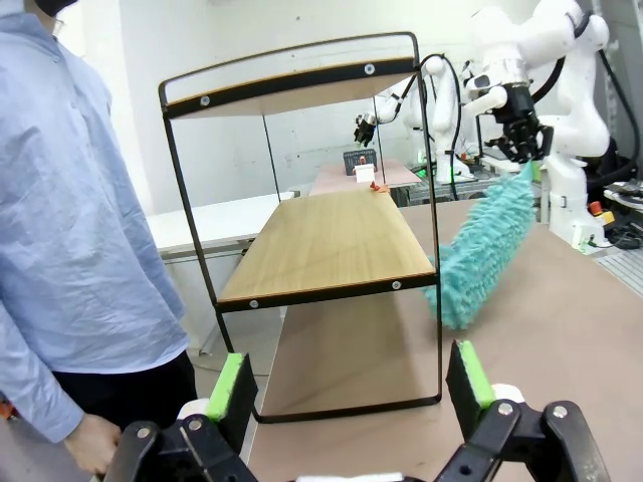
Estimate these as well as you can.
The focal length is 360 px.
Distance of the spot at column 524, row 15 from the lens? Reply in plain English. Depth: 2.77m.
Distance of the spot at column 414, row 135 from the lens? Reply in plain English. Depth: 2.62m.
Distance of the spot at column 236, row 211 from the lens? Reply in plain English. Depth: 1.47m.
Distance of the spot at column 80, row 384 from the lens? Reply in plain English. Depth: 0.42m.
Distance of the spot at column 42, row 194 from the lens? Reply in plain English. Depth: 0.35m.
Distance of the spot at column 324, row 140 from the lens? Reply in plain English. Depth: 3.32m.
Let me know the depth of the spot at column 345, row 229. Reply in plain English. Around 0.45m.
For the log: distance between the spot at column 236, row 211 and the spot at column 345, row 229? Reply in plain English. The distance is about 1.11m.
